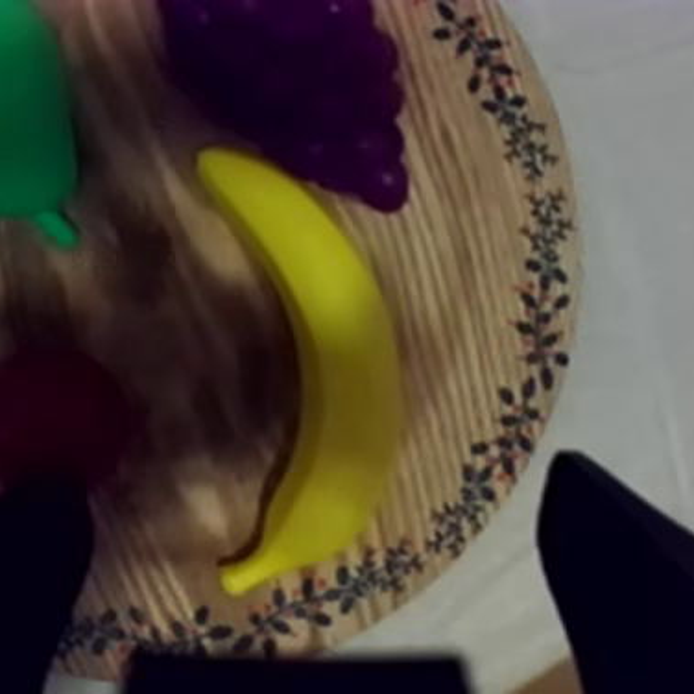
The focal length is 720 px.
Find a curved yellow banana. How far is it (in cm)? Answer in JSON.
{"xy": [333, 486], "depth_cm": 22.2}
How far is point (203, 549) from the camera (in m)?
0.239
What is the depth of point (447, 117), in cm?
24.9
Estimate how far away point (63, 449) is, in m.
0.186
